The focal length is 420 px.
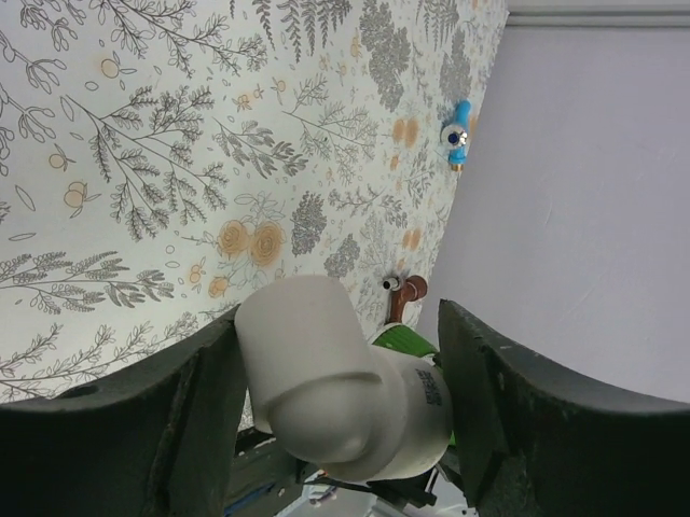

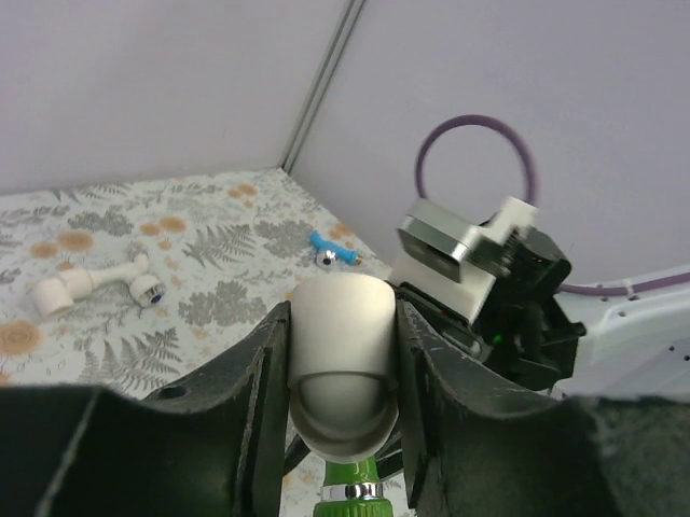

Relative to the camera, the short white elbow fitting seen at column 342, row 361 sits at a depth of 11.9 centimetres.
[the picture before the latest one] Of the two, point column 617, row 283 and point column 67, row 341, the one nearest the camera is point column 67, row 341.
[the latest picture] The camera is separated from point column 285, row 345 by 11.8 centimetres.
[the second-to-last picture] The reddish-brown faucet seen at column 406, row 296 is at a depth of 63.5 centimetres.
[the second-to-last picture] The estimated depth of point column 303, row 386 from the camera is 9.7 centimetres.
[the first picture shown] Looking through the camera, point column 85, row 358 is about 24.5 centimetres away.
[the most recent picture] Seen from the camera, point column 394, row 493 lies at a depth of 50.9 centimetres.
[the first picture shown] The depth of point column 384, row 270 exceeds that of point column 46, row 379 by 36.6 centimetres.
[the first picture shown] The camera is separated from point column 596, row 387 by 7.8 centimetres.
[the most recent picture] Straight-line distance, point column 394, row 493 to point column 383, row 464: 30.4 centimetres.
